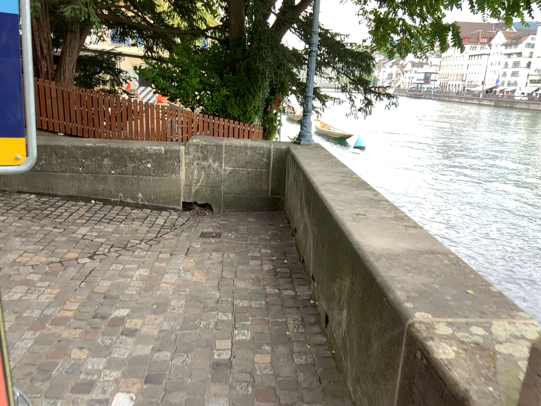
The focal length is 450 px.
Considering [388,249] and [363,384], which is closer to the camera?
[363,384]

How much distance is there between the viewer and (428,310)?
148 centimetres

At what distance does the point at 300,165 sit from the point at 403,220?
1745 mm

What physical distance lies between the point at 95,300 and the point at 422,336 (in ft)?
7.15

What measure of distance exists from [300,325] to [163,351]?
2.73 ft

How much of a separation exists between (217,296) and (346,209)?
42.1 inches

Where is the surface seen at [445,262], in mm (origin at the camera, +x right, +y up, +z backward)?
(758, -249, -1900)

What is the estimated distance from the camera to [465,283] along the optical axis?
170 cm

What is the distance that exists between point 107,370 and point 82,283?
106 cm

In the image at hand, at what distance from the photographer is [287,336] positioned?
2592mm

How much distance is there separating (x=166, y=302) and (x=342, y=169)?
1893 millimetres

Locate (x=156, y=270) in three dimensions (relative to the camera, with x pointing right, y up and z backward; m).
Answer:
(-0.82, -0.51, -3.39)

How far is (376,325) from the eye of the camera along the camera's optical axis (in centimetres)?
172

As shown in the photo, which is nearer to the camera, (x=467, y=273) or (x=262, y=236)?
(x=467, y=273)

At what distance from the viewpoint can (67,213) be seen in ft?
15.1

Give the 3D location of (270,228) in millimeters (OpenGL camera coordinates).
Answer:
(47, -264, -4730)

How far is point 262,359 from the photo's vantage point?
234cm

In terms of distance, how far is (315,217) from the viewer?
3.19 m

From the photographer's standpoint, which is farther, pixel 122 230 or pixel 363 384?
pixel 122 230

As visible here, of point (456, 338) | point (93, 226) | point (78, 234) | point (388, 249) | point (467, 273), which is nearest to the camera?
point (456, 338)

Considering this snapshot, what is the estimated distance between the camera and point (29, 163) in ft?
5.03

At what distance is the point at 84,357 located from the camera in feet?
7.43

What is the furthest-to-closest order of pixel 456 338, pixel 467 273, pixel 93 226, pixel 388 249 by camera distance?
pixel 93 226
pixel 388 249
pixel 467 273
pixel 456 338
